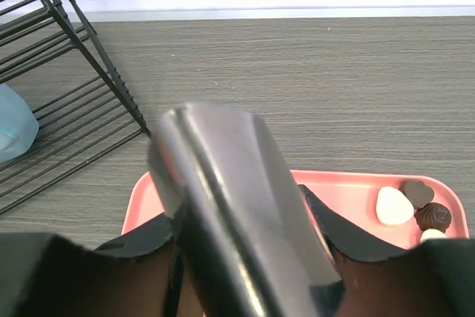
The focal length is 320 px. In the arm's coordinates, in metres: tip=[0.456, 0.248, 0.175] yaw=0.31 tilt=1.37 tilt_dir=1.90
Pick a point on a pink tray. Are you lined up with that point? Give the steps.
Pink tray: at (349, 193)
Going straight down, the gripper lands at: (253, 193)
Error right in the image ≈ 0.072 m
Error up in the image ≈ 0.056 m
Image right, in the arm's axes = (cos(yaw), sin(yaw)) = (cos(0.31), sin(0.31)) = (0.952, 0.305)
Image up, in the arm's axes = (-sin(yaw), cos(yaw)) = (-0.305, 0.952)
Move = error right × image right + error up × image up = 0.072 × (0.952, 0.305) + 0.056 × (-0.305, 0.952) = (0.051, 0.075) m
Goal = tip + move = (0.456, 0.248) + (0.051, 0.075) = (0.507, 0.323) m
Distance to move = √(0.051² + 0.075²) = 0.091 m
Lined up (within 0.02 m)? 0.091 ≥ 0.02, so no
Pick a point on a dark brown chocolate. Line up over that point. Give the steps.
Dark brown chocolate: at (433, 216)
Going straight down, the gripper lands at: (253, 193)
Error right in the image ≈ 0.139 m
Error up in the image ≈ 0.029 m (as if seen from straight overhead; perspective puts the point's pixel below the landing spot)
Image right, in the arm's axes = (cos(yaw), sin(yaw)) = (cos(0.31), sin(0.31)) = (0.952, 0.305)
Image up, in the arm's axes = (-sin(yaw), cos(yaw)) = (-0.305, 0.952)
Move = error right × image right + error up × image up = 0.139 × (0.952, 0.305) + 0.029 × (-0.305, 0.952) = (0.123, 0.070) m
Goal = tip + move = (0.456, 0.248) + (0.123, 0.070) = (0.579, 0.318) m
Distance to move = √(0.123² + 0.070²) = 0.142 m
Lined up to begin with (within 0.02 m)? 0.142 ≥ 0.02, so no
